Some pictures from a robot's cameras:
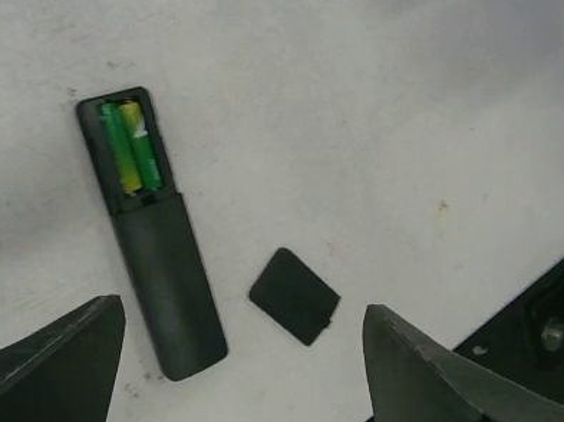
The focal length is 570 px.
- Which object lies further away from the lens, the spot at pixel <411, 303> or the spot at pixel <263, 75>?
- the spot at pixel <411, 303>
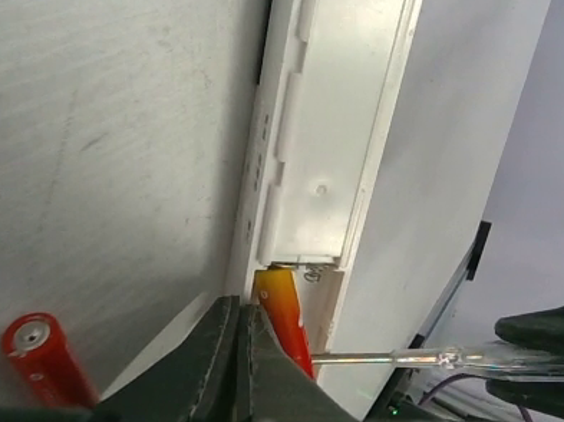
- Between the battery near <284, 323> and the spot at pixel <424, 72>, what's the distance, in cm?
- 16.4cm
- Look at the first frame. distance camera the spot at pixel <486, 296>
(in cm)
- 44.1cm
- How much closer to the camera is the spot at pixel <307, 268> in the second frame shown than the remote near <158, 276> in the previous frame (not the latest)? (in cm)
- 12.1cm
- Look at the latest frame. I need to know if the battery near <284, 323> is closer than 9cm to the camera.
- no
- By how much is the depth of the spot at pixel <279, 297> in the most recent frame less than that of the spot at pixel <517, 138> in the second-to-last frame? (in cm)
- 29.7cm
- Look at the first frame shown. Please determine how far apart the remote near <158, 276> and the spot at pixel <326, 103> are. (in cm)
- 14.7cm
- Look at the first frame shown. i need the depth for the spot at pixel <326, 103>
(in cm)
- 34.6cm
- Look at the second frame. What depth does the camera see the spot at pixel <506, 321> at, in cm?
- 18.0cm
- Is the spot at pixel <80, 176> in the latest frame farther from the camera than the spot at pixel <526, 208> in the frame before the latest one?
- no
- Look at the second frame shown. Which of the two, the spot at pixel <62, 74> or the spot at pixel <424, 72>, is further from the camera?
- the spot at pixel <424, 72>
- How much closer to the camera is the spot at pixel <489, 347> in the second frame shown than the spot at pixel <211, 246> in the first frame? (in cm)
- 13.5cm
